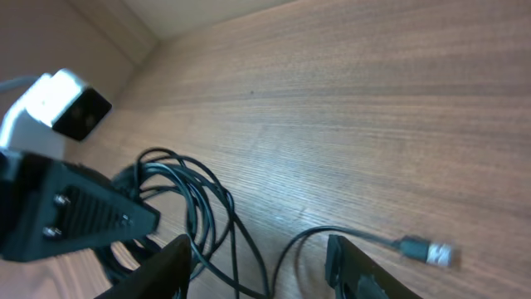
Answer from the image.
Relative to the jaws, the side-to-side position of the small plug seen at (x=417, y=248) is 109 mm right.
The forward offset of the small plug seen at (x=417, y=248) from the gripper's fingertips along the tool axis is 71 mm.
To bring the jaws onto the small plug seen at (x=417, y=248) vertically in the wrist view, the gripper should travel 70 mm down.
